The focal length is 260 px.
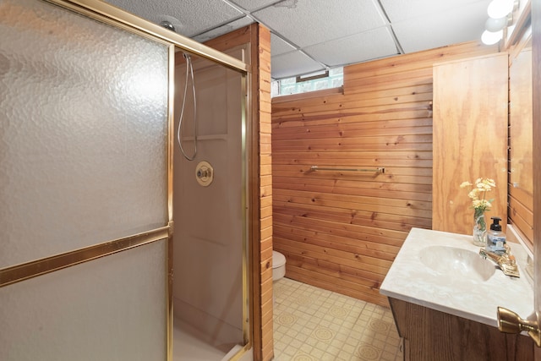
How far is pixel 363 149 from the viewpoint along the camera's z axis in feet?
7.55

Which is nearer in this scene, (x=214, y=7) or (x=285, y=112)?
(x=214, y=7)

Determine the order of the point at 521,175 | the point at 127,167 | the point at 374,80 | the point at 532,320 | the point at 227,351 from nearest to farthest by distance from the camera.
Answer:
the point at 532,320
the point at 127,167
the point at 521,175
the point at 227,351
the point at 374,80

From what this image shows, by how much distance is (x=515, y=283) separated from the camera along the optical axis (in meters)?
1.07

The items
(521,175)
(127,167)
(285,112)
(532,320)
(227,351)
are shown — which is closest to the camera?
(532,320)

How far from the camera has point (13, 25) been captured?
744 mm

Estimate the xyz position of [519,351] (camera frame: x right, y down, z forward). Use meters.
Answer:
(0.84, 0.58, 0.87)

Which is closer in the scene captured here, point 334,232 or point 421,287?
point 421,287

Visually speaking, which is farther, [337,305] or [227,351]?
[337,305]

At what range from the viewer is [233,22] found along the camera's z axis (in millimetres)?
1585

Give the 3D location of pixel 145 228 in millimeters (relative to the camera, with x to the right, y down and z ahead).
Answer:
(-533, 206, 1095)

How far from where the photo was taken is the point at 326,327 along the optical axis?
2023mm

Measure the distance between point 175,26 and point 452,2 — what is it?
1628 mm

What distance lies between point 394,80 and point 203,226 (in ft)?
6.39

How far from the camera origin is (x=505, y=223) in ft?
5.23

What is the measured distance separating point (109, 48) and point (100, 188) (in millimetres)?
517

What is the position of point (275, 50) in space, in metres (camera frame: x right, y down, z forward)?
(0.04, -1.03, 2.03)

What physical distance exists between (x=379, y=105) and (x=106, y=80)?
6.58 feet

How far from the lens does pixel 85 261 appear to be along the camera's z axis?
3.01 ft

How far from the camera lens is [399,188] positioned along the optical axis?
2150 mm

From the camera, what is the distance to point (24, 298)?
2.61 ft

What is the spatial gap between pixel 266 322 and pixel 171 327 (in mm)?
722

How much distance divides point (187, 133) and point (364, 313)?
2112 millimetres
